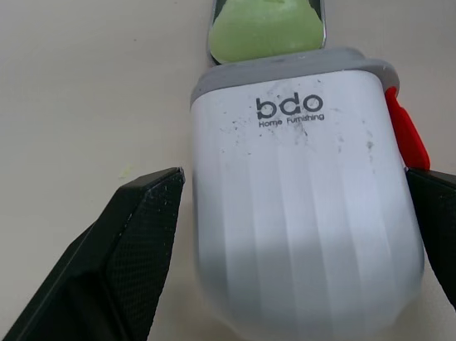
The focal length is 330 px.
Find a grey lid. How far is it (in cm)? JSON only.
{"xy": [327, 60], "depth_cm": 10.3}
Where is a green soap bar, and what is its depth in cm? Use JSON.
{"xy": [268, 19], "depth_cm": 12.7}
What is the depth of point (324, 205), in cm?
8.2
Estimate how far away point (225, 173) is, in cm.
9.1
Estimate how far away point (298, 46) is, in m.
0.129
